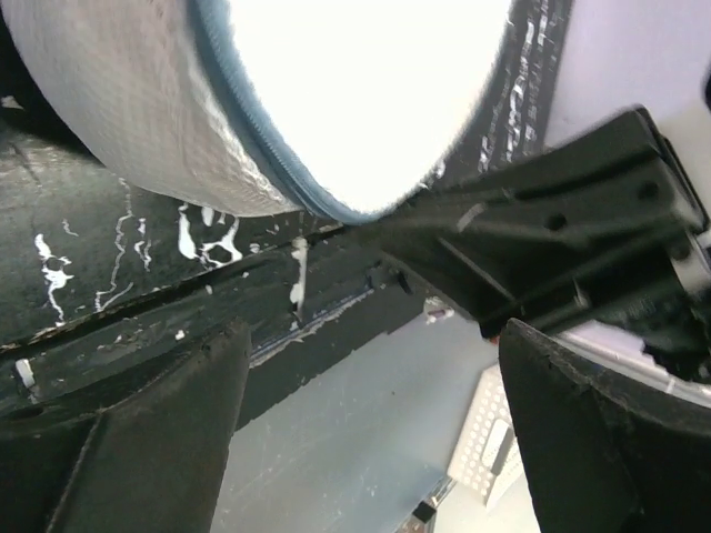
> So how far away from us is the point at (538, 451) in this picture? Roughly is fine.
112 millimetres, roughly.
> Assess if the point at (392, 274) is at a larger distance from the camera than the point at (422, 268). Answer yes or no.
yes
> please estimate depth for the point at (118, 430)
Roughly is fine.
77 millimetres from the camera.
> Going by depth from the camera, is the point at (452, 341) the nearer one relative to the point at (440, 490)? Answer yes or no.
yes
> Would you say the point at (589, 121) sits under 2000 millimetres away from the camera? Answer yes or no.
yes
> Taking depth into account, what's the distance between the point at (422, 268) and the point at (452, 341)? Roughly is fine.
About 422 millimetres apart.
